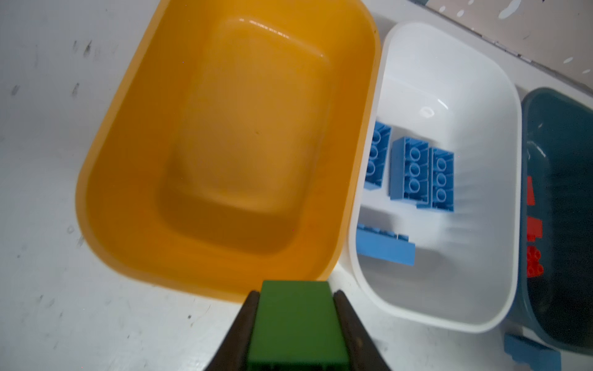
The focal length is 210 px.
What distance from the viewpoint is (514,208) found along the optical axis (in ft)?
0.629

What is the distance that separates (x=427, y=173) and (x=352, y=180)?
0.385 ft

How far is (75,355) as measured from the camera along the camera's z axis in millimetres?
154

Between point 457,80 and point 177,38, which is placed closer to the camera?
point 177,38

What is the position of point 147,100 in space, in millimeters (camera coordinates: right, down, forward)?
(-104, -52, 146)

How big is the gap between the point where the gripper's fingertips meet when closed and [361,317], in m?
0.155

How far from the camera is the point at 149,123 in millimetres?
155

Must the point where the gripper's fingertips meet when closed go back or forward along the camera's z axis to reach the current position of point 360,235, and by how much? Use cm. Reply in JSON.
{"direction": "forward", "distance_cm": 9.0}

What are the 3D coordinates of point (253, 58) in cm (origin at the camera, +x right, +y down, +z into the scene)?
(-4.4, -11.8, 21.7)

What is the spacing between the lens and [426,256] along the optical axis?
0.769 ft

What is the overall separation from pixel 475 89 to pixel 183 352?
0.379m

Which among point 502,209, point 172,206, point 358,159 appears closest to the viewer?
point 358,159

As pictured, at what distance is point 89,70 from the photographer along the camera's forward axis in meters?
0.182

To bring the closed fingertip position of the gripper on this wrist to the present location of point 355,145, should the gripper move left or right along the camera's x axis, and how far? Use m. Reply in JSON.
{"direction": "right", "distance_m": 0.048}

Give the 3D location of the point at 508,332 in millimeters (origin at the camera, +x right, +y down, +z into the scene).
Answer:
(257, 170, 251)

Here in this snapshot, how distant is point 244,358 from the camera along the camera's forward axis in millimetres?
63

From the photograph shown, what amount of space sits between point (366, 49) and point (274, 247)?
18.8 centimetres

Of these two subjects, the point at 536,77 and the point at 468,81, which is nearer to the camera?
the point at 468,81

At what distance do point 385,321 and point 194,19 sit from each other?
1.050ft

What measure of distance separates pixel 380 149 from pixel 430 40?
0.363 feet

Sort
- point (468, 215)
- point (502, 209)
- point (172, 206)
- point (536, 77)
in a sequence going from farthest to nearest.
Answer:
point (536, 77), point (468, 215), point (502, 209), point (172, 206)

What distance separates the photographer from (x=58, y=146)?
0.169 meters

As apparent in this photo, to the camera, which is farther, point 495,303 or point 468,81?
point 468,81

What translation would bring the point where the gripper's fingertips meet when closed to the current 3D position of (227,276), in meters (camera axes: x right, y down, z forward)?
(-0.047, 0.012, 0.052)

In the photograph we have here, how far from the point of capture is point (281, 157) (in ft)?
0.685

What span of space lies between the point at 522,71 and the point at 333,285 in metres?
0.429

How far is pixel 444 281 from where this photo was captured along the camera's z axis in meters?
0.219
